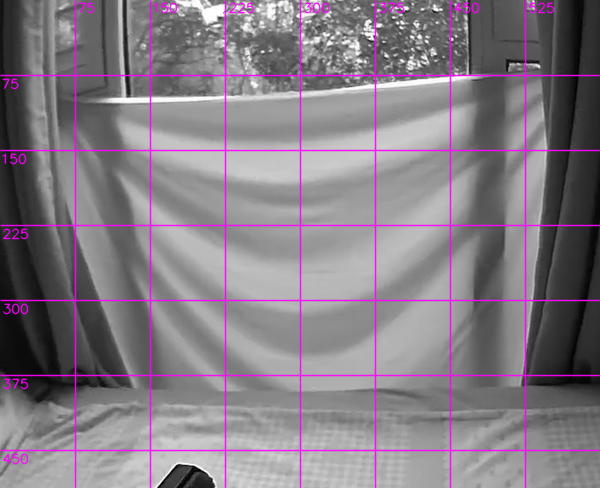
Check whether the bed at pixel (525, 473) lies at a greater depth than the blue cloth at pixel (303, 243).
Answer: No
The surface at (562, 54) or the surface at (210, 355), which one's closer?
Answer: surface at (562, 54)
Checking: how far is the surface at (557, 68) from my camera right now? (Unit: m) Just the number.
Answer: 0.85
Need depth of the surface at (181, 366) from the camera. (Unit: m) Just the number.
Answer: 1.44
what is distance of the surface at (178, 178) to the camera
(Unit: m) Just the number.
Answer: 1.29
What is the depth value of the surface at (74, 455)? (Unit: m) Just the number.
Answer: 0.98
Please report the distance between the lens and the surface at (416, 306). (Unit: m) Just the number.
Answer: 1.23
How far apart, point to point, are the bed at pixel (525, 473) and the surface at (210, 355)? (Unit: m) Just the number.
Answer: 0.90
